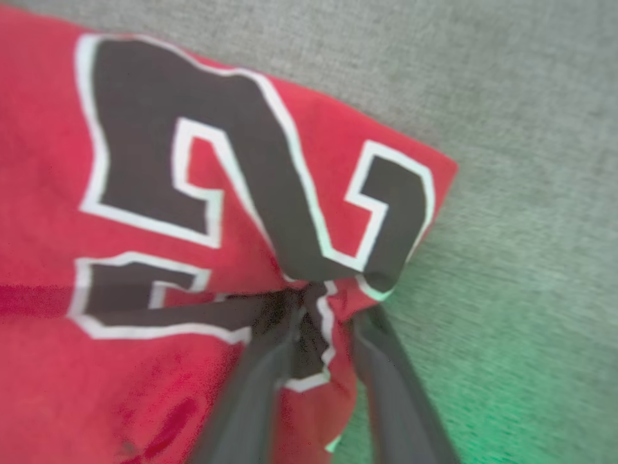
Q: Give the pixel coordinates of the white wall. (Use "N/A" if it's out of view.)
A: N/A
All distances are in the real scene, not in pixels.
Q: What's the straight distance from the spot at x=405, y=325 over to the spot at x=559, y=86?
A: approx. 77 millimetres
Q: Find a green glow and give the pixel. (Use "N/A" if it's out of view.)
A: x=484, y=400
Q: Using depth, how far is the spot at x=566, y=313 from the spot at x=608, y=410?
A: approx. 29 millimetres
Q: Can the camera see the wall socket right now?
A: no
